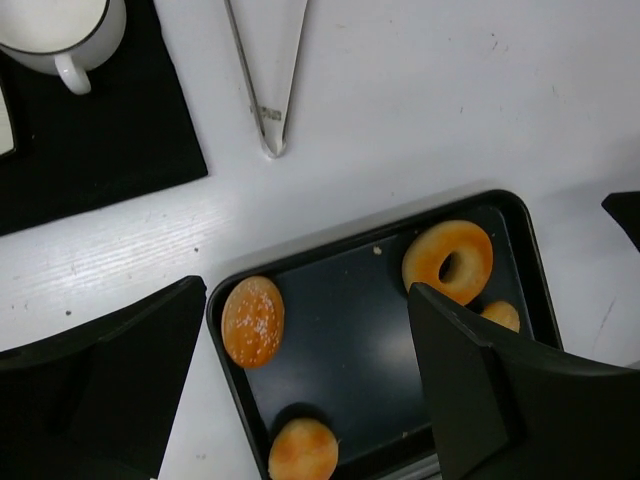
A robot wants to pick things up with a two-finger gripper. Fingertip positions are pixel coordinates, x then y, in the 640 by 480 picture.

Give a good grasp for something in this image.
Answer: [[436, 298], [449, 211]]

